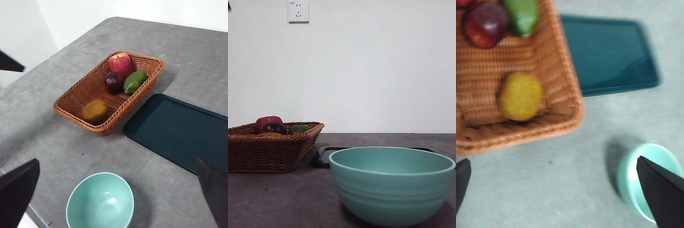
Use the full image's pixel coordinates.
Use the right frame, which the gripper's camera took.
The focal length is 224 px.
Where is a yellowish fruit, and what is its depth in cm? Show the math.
Location: (520, 95)
Edge pixels: (514, 120), (526, 73)
Apparent size = sqrt((526 - 514)**2 + (120 - 73)**2) = 49 px
Actual size ~ 6.8 cm
Depth = focal length * actual size / apparent size = 224 * 6.8 / 49 = 31.1 cm
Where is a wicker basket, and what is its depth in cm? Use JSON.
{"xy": [571, 96], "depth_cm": 32.9}
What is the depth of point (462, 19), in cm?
31.7
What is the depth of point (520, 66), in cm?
36.2
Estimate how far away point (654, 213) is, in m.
0.10
